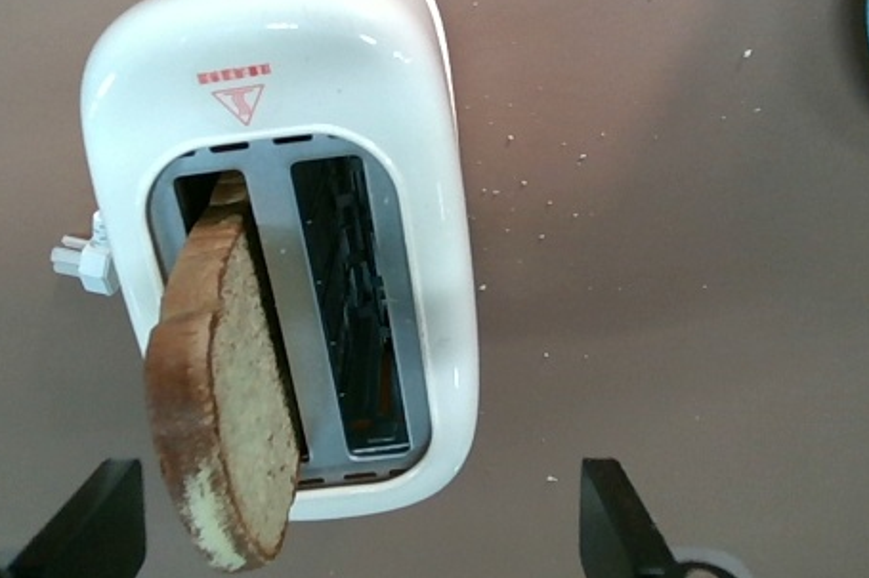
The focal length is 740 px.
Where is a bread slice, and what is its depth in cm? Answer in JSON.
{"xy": [216, 388], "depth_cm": 21.5}
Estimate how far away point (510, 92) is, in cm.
40.7
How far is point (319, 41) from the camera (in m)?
0.233
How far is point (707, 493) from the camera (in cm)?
51.2
